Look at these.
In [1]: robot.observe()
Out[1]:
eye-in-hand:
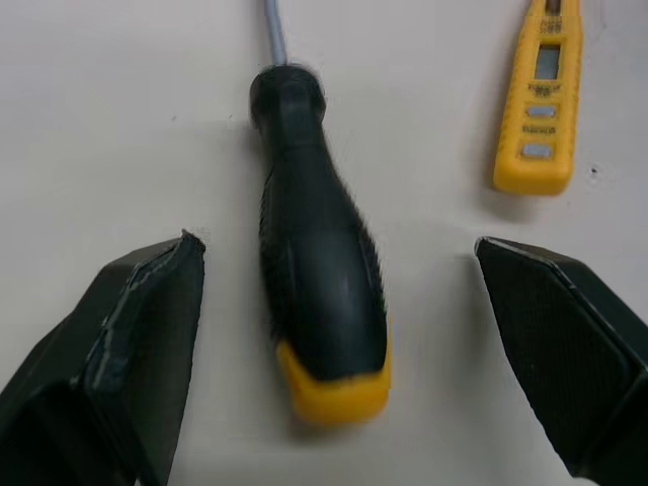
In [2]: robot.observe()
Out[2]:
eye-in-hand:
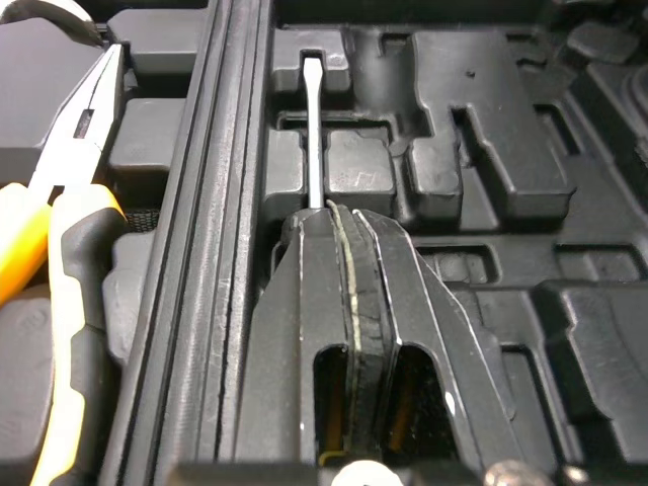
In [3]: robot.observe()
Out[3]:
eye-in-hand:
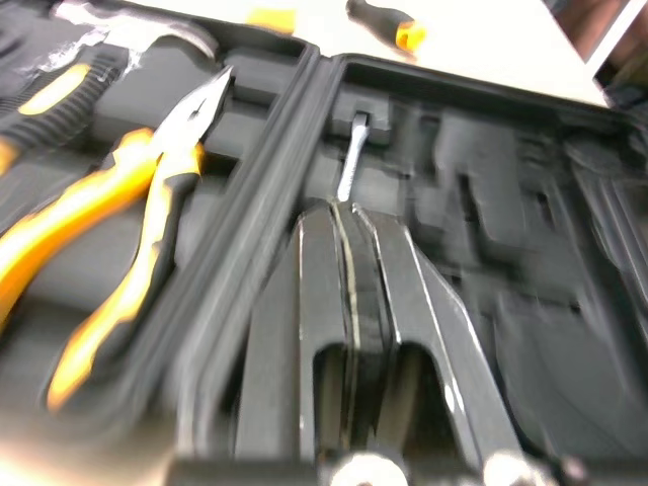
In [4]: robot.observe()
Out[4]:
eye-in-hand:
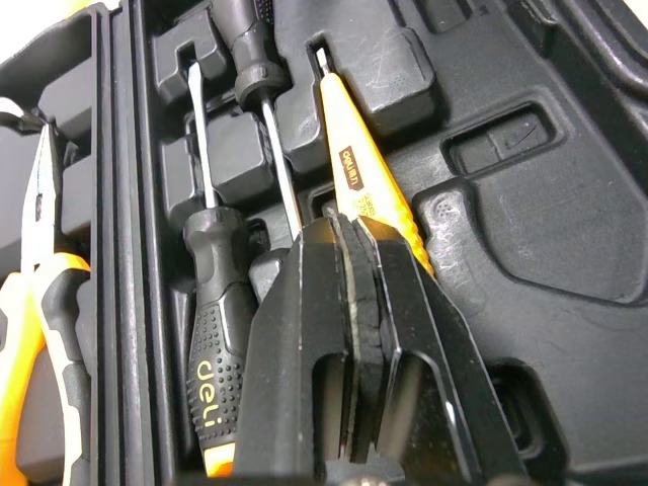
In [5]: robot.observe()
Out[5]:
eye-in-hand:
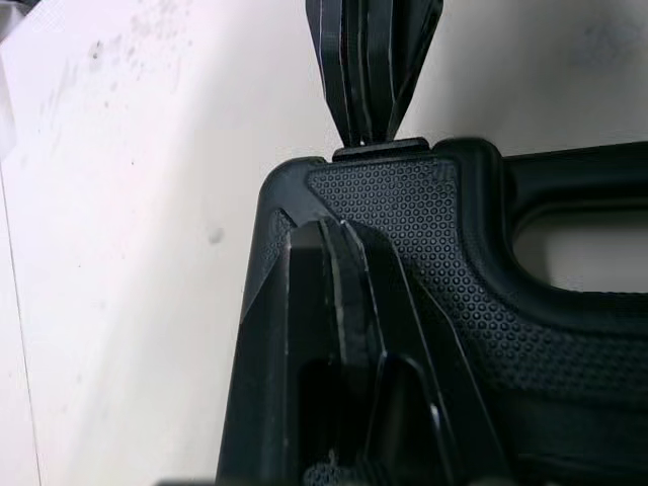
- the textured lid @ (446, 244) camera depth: 9 cm
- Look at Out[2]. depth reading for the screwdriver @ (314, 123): 13 cm
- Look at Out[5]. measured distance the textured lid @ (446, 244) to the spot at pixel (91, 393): 19 cm
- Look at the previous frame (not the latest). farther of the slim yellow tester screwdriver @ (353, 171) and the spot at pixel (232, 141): The spot at pixel (232, 141)
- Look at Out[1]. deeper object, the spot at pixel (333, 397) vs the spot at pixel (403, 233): The spot at pixel (403, 233)
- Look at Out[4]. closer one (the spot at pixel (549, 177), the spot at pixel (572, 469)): The spot at pixel (572, 469)
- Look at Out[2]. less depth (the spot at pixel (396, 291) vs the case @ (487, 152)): The spot at pixel (396, 291)
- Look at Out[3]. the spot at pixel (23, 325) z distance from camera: 12 cm
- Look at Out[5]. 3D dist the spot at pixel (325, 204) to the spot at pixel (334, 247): 3 cm
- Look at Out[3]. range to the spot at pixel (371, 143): 21 cm
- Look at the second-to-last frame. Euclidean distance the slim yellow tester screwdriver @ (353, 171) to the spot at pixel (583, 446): 8 cm
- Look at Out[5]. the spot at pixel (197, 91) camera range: 24 cm
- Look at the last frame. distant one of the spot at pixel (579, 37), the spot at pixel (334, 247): The spot at pixel (579, 37)
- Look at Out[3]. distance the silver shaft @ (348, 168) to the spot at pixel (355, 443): 14 cm
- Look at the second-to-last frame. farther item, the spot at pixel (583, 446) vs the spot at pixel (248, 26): The spot at pixel (248, 26)
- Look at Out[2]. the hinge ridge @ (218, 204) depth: 11 cm
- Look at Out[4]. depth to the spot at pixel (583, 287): 9 cm
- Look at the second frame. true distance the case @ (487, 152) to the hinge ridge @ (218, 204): 8 cm
